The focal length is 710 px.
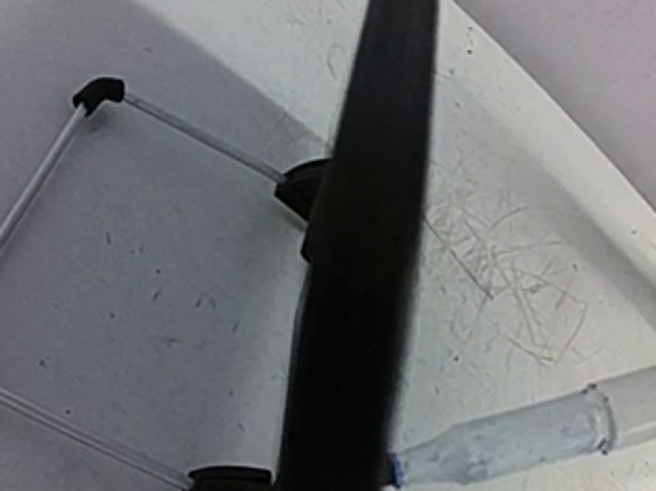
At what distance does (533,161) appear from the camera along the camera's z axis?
1.807 feet

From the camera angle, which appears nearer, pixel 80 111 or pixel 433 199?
pixel 80 111

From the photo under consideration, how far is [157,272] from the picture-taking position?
278 millimetres

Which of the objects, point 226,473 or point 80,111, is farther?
point 80,111

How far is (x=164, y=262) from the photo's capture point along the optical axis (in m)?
0.28

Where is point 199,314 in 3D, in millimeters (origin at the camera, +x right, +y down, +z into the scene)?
(-51, 27, 279)

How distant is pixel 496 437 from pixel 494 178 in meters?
0.43

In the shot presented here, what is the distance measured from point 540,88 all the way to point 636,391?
61.7cm

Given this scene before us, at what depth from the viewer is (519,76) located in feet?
2.10

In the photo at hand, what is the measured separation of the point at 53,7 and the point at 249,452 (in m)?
0.23

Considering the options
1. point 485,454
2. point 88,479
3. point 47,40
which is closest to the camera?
point 485,454

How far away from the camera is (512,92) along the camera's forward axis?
607 mm

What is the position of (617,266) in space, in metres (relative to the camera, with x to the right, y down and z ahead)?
(0.237, 0.017, 0.550)

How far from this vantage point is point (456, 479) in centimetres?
8.4

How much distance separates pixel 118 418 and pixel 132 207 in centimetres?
9.3

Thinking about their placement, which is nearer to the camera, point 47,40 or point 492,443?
point 492,443

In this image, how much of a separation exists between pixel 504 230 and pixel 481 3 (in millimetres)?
309

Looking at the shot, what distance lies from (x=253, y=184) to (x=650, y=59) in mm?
489

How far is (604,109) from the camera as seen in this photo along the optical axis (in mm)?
681

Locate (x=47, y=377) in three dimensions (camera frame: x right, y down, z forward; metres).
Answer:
(-0.095, 0.044, 0.225)

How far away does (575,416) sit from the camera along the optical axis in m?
0.09

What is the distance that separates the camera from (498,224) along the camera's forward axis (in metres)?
0.46

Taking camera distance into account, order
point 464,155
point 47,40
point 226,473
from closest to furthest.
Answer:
point 226,473
point 47,40
point 464,155
